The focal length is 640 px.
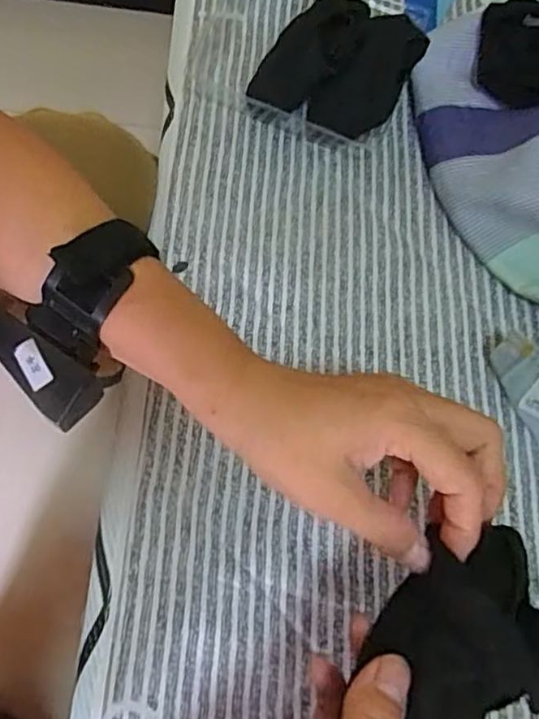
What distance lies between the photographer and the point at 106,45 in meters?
0.985

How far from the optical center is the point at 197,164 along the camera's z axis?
1.349ft

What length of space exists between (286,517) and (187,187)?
0.209 m

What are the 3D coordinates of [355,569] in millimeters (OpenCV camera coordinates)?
(42, 105, 370)

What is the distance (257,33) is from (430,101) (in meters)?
0.137

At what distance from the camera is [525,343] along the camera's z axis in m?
0.390

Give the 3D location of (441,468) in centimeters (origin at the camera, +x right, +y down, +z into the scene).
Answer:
(6.5, 3.9, 27.1)

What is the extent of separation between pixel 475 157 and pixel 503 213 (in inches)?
1.71

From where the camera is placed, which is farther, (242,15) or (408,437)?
(242,15)

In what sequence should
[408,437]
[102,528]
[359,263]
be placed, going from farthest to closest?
[359,263] > [102,528] > [408,437]

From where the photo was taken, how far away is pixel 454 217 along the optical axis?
428 millimetres

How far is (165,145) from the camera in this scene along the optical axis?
40.4 cm

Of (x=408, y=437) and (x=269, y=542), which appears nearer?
(x=408, y=437)

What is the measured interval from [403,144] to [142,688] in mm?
364

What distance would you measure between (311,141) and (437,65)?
10.4 cm

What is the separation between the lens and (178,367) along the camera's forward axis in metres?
0.291

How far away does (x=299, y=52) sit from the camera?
1.319 ft

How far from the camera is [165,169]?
1.310 ft

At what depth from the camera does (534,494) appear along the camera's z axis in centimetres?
40.4

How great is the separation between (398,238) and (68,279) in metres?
0.230

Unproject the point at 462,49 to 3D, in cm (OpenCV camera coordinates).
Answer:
(13.4, -22.2, 43.6)

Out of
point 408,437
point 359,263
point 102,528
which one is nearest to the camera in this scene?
point 408,437
